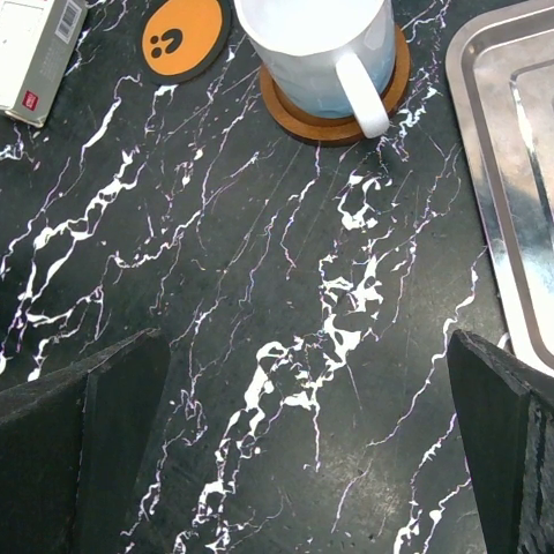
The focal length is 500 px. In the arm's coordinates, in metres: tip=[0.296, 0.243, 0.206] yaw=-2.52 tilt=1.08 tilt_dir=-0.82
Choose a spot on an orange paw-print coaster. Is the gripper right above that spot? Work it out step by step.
Orange paw-print coaster: pixel (188, 25)
Going straight down, the gripper lands at: (385, 362)
Error right in the image ~ -0.149 m
Error up in the image ~ 0.270 m
Image right, in the arm's axes = (cos(yaw), sin(yaw)) = (cos(-2.52), sin(-2.52)) = (-0.813, -0.582)
Image up, in the arm's axes = (-sin(yaw), cos(yaw)) = (0.582, -0.813)
Move = error right * image right + error up * image up = -0.149 * (-0.813, -0.582) + 0.270 * (0.582, -0.813) = (0.278, -0.133) m
Target = tip + move = (0.296, 0.243) + (0.278, -0.133) = (0.574, 0.110) m
Distance to move = sqrt(0.278**2 + (-0.133)**2) = 0.308 m
Lined up (within 0.02 m)? 0.308 >= 0.02, so no
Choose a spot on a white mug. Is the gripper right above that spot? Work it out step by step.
White mug: pixel (321, 39)
Going straight down, the gripper lands at: (385, 362)
Error right in the image ~ -0.017 m
Error up in the image ~ 0.169 m
Image right, in the arm's axes = (cos(yaw), sin(yaw)) = (cos(-2.52), sin(-2.52)) = (-0.813, -0.582)
Image up, in the arm's axes = (-sin(yaw), cos(yaw)) = (0.582, -0.813)
Move = error right * image right + error up * image up = -0.017 * (-0.813, -0.582) + 0.169 * (0.582, -0.813) = (0.112, -0.128) m
Target = tip + move = (0.296, 0.243) + (0.112, -0.128) = (0.408, 0.115) m
Distance to move = sqrt(0.112**2 + (-0.128)**2) = 0.170 m
Lined up (within 0.02 m)? 0.170 >= 0.02, so no
